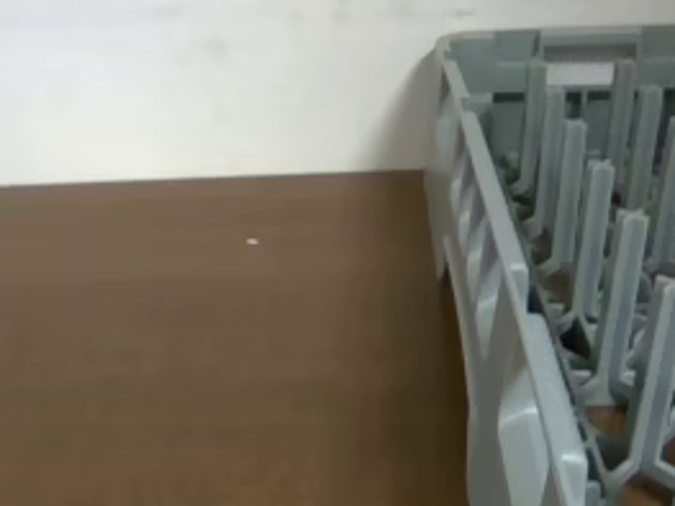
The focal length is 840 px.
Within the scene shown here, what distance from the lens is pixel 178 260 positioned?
1.665 ft

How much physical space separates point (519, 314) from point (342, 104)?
1.201 ft

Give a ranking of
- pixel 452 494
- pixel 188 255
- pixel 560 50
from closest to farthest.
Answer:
pixel 452 494 < pixel 188 255 < pixel 560 50

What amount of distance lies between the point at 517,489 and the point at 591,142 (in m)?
0.381

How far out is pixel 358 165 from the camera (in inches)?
24.26

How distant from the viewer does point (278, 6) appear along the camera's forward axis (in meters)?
0.561

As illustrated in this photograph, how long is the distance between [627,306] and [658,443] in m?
0.060

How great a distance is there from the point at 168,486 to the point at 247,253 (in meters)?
0.201

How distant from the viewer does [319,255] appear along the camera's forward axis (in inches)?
19.96

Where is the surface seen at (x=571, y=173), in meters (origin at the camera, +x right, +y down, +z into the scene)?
(0.123, -0.042, 0.450)

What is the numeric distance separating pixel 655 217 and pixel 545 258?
7.0 cm

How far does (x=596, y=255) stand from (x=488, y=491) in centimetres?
15.4

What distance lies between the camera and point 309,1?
22.08 inches

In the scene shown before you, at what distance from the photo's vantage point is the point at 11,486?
340mm

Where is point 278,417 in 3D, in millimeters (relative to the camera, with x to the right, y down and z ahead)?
(-27, 75, 376)

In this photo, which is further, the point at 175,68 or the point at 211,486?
the point at 175,68

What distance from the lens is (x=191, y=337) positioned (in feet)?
1.429

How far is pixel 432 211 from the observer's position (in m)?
0.538

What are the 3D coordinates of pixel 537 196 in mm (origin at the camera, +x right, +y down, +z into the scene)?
(117, -33, 499)

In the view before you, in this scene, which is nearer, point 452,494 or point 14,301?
point 452,494

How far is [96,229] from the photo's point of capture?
1.810ft

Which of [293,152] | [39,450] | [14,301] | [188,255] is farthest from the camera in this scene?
[293,152]
